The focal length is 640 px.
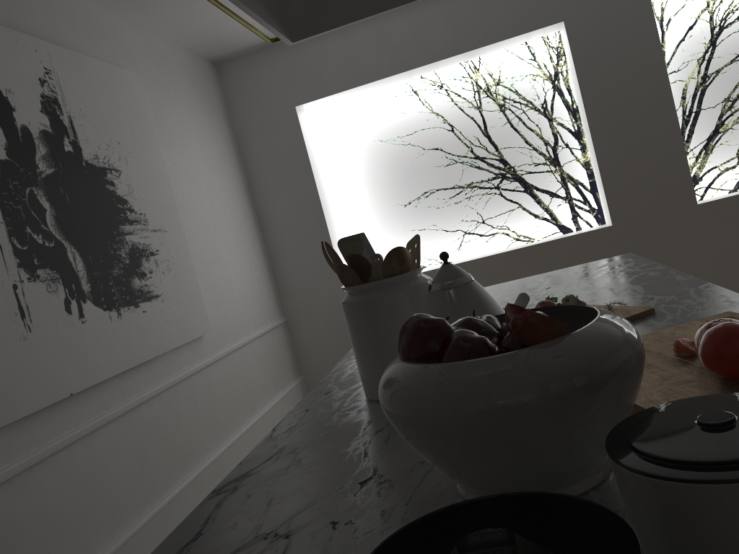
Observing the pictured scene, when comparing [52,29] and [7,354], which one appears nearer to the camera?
[7,354]

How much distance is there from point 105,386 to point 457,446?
2135mm

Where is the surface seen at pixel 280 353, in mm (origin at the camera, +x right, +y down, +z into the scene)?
(-577, 493, 4142)

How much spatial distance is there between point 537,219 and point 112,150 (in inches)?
109

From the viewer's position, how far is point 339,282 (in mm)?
4276

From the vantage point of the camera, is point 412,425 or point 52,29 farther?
point 52,29

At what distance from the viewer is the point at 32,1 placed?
8.34ft

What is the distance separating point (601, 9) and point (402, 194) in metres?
1.69

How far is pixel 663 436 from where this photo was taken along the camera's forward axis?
0.46 meters

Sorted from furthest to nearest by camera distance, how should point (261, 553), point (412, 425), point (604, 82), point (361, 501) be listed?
point (604, 82) → point (361, 501) → point (261, 553) → point (412, 425)

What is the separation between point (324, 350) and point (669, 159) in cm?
247

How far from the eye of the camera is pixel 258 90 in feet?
13.9

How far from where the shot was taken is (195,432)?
2.93 metres

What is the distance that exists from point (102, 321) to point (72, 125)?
2.60ft

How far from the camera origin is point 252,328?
12.5ft

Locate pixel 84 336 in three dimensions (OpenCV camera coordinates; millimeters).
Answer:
(-1023, 213, 2294)

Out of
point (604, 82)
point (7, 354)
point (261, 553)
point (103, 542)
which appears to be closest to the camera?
point (261, 553)

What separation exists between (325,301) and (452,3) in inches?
80.6

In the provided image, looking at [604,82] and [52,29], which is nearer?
[52,29]

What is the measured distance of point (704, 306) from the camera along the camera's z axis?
1190mm

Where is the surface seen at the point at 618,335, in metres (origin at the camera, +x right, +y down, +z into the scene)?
(0.23, 0.05, 0.59)

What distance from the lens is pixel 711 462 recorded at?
407 mm

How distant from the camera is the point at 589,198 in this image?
4.30 metres
